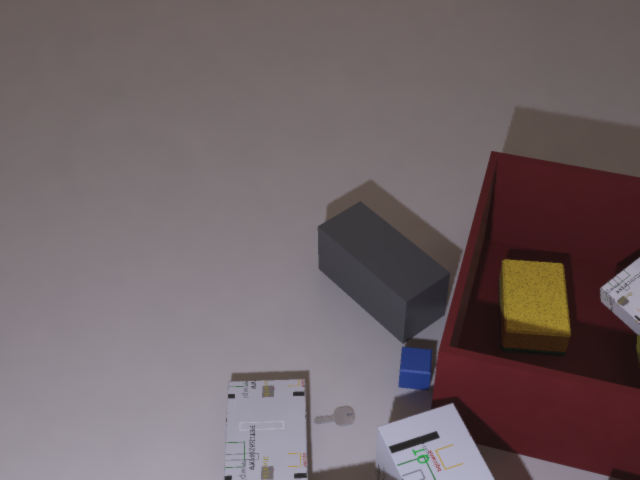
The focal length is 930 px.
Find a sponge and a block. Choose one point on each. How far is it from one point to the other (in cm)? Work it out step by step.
Sponge: at (533, 308), depth: about 89.4 cm
Block: at (383, 271), depth: about 89.2 cm
Difference in the image plane: about 14.9 cm
Depth difference = 89.4 - 89.2 = 0.2 cm
Distance = sqrt(difference in the image plane^2 + depth difference^2) = sqrt(14.9^2 + 0.2^2) = 14.9 cm
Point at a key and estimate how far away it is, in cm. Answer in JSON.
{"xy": [338, 417], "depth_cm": 84.9}
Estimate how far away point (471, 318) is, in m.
0.928
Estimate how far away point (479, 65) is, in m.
1.232
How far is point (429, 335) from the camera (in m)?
0.918
